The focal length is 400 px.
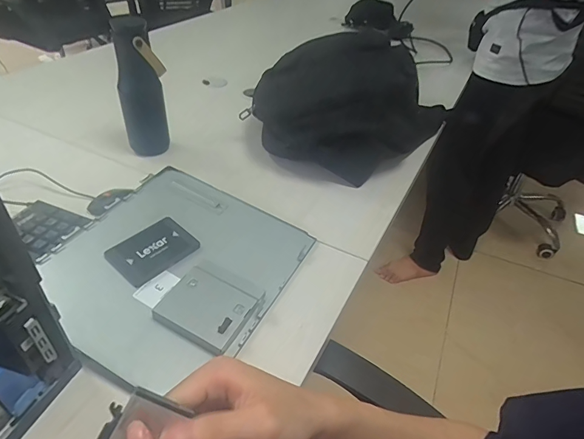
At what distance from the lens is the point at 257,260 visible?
0.525m

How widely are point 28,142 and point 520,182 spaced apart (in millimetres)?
1813

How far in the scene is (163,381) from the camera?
1.340 ft

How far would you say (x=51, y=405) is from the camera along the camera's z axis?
1.266 feet

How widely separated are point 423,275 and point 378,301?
0.223 m

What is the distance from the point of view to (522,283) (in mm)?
1611

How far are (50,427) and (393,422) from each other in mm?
315

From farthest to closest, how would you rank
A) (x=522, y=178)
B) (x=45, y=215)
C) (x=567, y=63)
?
(x=522, y=178)
(x=567, y=63)
(x=45, y=215)

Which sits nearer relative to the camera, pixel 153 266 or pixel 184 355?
pixel 184 355

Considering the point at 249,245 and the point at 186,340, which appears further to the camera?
the point at 249,245

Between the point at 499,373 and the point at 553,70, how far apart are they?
3.091 ft

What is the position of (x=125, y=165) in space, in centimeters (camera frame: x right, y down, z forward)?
(-29.6, -9.6, 71.2)

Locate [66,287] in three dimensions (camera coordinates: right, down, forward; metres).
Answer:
(-0.261, 0.079, 0.462)

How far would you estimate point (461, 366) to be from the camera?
1.307 meters

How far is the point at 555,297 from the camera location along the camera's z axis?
61.49 inches

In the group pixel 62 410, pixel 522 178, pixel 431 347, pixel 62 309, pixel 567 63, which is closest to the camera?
pixel 62 410

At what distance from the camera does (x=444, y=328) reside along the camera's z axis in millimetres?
1469

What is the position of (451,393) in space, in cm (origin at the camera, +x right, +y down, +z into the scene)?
(49.5, 53.8, 123.9)

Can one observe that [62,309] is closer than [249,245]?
Yes

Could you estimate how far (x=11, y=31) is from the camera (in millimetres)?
2039

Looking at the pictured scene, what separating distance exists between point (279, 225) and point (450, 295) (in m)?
1.198

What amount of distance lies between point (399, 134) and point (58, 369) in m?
0.616

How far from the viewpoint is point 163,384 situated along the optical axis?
0.406 metres
